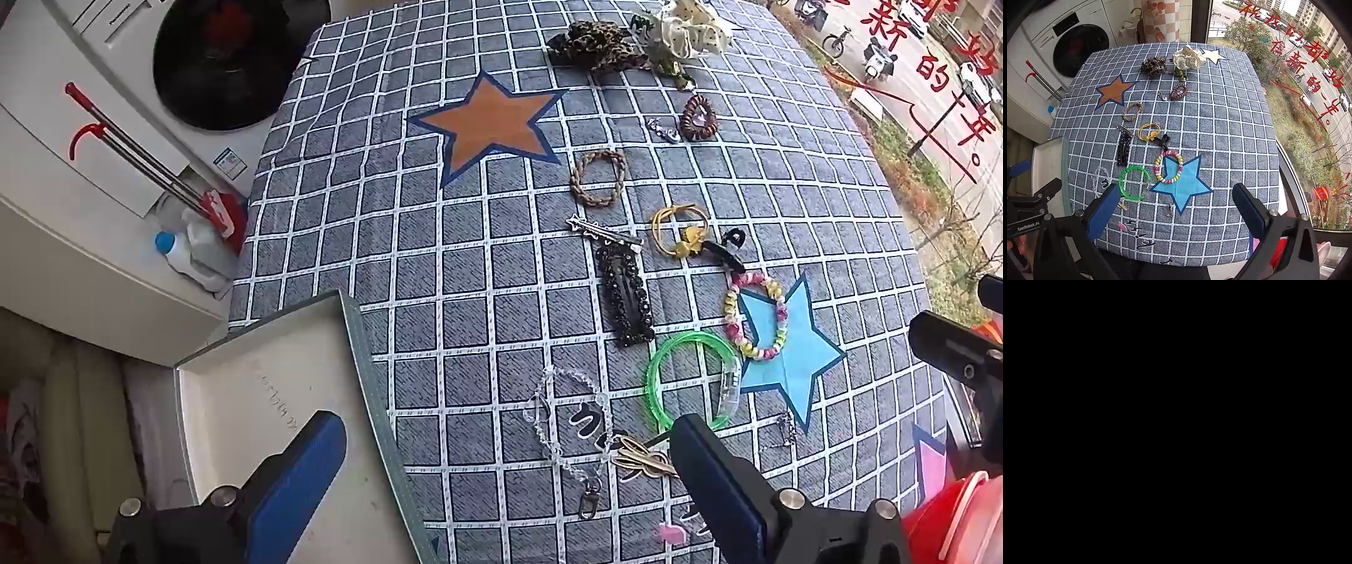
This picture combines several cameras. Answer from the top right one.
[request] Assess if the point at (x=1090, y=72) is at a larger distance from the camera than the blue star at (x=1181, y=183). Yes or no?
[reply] Yes
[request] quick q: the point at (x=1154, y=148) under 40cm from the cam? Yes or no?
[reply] Yes
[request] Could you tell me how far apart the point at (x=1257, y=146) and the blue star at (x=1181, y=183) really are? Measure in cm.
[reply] 22.3cm
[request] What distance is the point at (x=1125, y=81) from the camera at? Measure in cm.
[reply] 38.6cm
